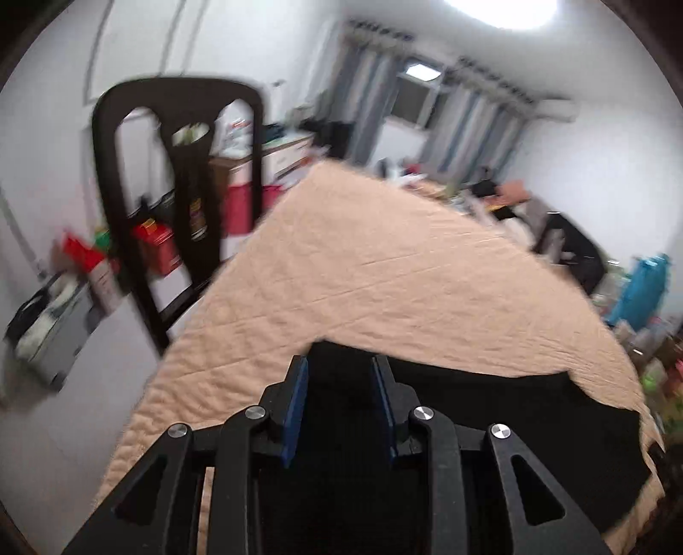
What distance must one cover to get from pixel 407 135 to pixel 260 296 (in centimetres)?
425.7

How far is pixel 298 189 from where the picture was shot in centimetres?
38.2

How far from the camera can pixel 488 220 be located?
238.6 cm

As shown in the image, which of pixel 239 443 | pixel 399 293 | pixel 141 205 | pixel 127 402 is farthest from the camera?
pixel 141 205

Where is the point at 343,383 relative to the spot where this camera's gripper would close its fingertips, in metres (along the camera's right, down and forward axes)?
(0.004, 0.022, 0.031)

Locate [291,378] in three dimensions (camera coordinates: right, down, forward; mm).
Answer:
(-18, 34, 100)

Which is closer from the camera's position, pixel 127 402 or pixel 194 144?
pixel 194 144

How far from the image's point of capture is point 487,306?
0.299 meters

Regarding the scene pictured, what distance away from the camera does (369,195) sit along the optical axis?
18.28 inches

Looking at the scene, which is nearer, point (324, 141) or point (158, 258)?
point (158, 258)

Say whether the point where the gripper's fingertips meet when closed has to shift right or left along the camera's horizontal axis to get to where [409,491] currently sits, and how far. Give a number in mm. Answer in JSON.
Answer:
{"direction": "right", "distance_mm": 41}

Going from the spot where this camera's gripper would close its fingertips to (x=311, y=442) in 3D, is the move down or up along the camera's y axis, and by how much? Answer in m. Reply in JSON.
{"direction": "down", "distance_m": 0.046}

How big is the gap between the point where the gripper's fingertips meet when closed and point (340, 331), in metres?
0.067

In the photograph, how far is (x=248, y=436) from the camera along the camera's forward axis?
0.066m

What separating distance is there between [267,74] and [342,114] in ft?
6.804

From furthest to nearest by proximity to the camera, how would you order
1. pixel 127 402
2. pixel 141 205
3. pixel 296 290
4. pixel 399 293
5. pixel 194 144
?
pixel 141 205 → pixel 127 402 → pixel 194 144 → pixel 399 293 → pixel 296 290

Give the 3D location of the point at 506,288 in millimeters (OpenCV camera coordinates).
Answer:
(273, -9, 363)

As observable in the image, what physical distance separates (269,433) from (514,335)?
12.32 inches

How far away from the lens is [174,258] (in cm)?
112.9

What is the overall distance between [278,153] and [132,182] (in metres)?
1.238

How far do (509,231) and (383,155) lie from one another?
2393 millimetres

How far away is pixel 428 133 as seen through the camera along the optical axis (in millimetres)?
3388

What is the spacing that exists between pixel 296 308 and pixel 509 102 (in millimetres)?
4843

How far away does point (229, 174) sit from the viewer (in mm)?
1366

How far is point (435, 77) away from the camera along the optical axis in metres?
2.831

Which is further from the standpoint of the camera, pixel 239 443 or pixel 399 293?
pixel 399 293

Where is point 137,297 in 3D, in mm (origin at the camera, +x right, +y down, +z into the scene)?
(-321, 6, 334)
